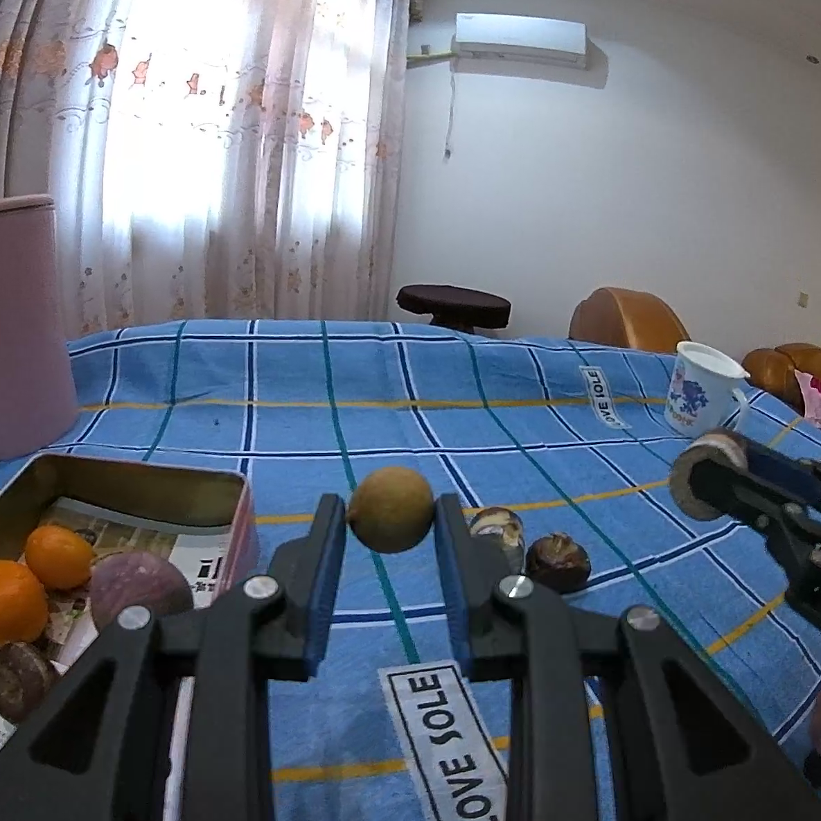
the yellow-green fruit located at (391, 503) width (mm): 24
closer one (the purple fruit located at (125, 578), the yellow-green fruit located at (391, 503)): yellow-green fruit
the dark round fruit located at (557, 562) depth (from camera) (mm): 210
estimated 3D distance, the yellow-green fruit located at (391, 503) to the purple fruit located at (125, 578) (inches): 4.5
